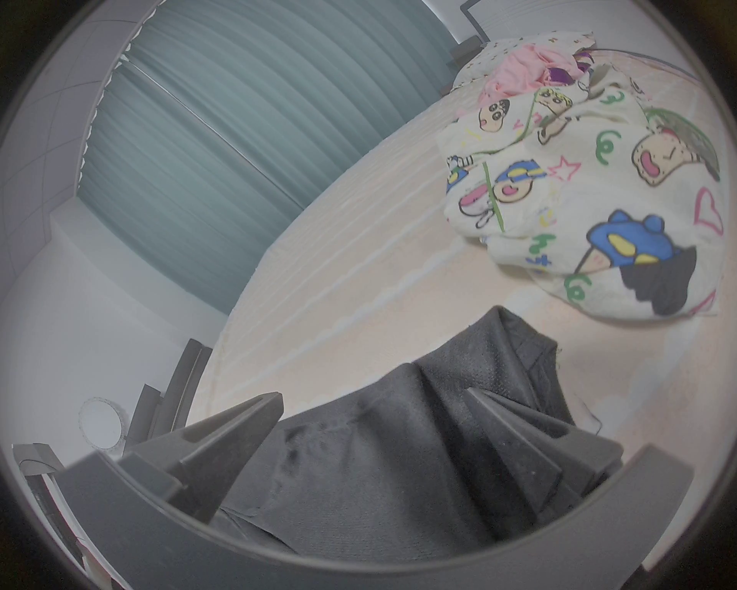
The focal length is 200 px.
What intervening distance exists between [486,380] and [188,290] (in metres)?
2.766

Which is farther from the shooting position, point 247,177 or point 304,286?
point 247,177

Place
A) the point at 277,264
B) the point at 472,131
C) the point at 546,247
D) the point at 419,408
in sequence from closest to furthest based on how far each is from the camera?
the point at 546,247
the point at 419,408
the point at 472,131
the point at 277,264

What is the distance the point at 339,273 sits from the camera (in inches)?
10.73

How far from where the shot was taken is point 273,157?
1.150 m

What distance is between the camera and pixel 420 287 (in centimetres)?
16.0

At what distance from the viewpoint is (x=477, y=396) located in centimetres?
7.5

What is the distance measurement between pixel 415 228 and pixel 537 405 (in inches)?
7.66

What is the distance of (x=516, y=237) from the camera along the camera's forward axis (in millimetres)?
83

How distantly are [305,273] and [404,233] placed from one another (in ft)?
0.746

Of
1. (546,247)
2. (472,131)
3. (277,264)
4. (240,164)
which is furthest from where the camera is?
(240,164)

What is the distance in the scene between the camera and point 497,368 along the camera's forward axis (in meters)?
0.080

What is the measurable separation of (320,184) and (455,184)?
1451 mm

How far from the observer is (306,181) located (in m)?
1.306

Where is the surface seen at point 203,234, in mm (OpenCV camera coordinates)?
(-1527, -556, 1463)

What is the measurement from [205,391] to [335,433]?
666 mm

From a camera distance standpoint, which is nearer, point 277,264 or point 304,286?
point 304,286

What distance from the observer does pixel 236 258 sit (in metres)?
1.705

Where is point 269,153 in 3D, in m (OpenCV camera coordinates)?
(-0.698, -0.997, 1.123)

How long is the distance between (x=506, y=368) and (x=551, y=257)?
53mm

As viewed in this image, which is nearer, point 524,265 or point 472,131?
point 524,265

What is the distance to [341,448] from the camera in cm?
10.7

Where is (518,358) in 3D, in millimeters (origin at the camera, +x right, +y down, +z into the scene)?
(69, 29, 76)
